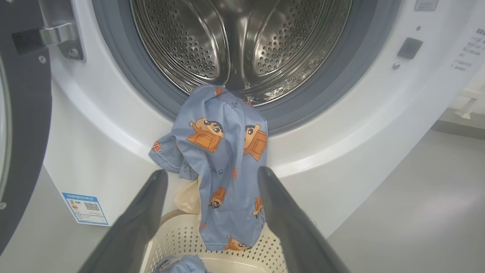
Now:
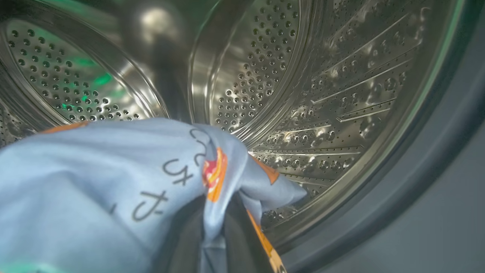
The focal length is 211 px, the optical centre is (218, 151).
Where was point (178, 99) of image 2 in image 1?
[236, 41]
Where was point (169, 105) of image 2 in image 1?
[230, 45]
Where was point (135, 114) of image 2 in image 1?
[207, 49]
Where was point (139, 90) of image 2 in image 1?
[214, 32]
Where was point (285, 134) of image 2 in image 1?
[303, 74]
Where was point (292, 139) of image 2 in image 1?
[307, 76]
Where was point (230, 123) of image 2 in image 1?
[267, 66]
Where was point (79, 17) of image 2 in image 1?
out of view
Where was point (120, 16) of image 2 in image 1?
out of view
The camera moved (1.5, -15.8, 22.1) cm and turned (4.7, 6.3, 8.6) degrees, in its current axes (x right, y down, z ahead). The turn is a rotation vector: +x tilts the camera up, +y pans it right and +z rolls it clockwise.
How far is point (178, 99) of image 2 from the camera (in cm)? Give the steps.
Same point in image 1: (236, 41)
Lens distortion: small
Without the rotation = (236, 41) rotated by (-4.7, -6.3, -8.6) degrees = (198, 62)
Parallax in y = 62 - 99 = -37 px
Pixels from centre = 62 - 151 = -89 px
Depth = (focal length · move down - pixels from centre · move ahead) / parallax = (211 · (-15.8) - (-89) · 22.1) / (-37) = (-3333.8 - (-1966.9)) / (-37) = -1366.9 / (-37) = 36.9 cm
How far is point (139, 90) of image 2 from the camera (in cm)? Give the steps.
Same point in image 1: (214, 32)
Lens distortion: small
Without the rotation = (214, 32) rotated by (-4.7, -6.3, -8.6) degrees = (175, 56)
Parallax in x = 175 - 139 = 36 px
Pixels from centre = 175 - 218 = -43 px
Depth = (focal length · move right - pixels from centre · move ahead) / parallax = (211 · 1.5 - (-43) · 22.1) / 36 = (316.5 - (-950.3)) / 36 = 1266.8 / 36 = 35.2 cm
